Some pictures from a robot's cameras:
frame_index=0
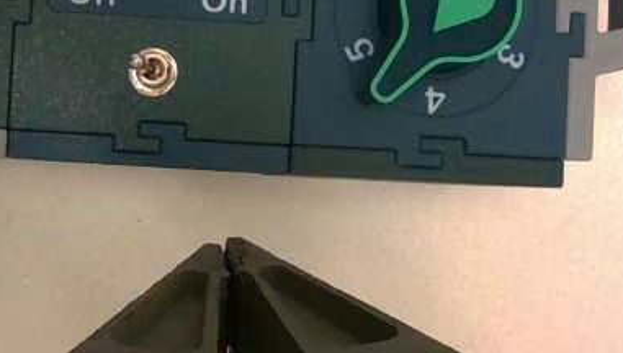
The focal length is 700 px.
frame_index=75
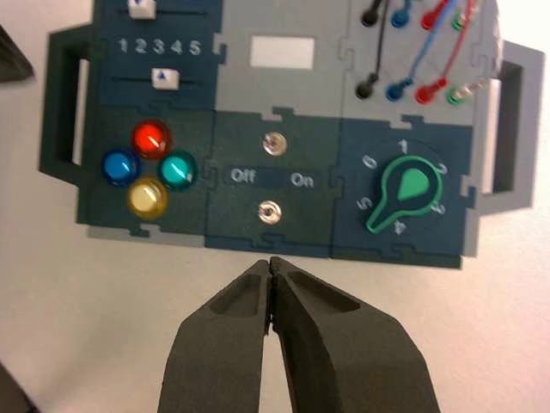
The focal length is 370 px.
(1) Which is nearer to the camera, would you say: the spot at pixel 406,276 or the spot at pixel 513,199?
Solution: The spot at pixel 513,199
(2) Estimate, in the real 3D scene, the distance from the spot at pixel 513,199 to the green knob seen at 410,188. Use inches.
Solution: Approx. 3.4 inches
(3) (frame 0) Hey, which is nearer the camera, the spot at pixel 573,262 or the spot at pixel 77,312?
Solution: The spot at pixel 77,312
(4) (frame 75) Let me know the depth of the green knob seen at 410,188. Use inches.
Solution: Approx. 10.6 inches
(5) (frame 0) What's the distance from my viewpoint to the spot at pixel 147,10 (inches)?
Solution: Approx. 9.4 inches
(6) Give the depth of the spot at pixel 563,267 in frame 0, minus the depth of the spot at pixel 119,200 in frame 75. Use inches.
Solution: 2.8 inches
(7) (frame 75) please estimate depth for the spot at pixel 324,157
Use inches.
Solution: Approx. 11.4 inches
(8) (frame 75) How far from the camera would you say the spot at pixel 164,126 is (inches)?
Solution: Approx. 11.4 inches
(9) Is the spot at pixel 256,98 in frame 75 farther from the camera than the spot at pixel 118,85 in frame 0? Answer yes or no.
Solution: Yes
